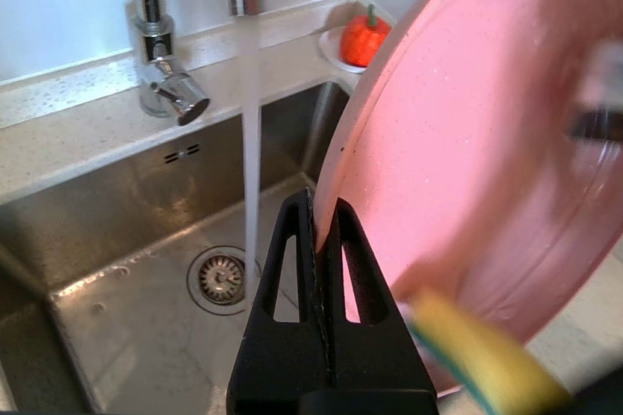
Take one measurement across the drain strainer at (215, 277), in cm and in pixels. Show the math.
Physical size ≈ 11.6 cm
Edge pixels: (215, 313), (216, 246)
Size in the image = √((216 − 215)² + (313 − 246)²) = 67 px
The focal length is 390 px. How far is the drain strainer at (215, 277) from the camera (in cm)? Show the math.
Distance from the camera = focal length × physical size ÷ size in the image = 390 × 11.6 ÷ 67 = 67.5 cm
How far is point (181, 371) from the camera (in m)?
0.573
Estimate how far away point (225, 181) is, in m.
0.641
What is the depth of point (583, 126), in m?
0.175
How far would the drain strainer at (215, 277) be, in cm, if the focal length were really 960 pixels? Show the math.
Distance from the camera = focal length × physical size ÷ size in the image = 960 × 11.6 ÷ 67 = 166.2 cm
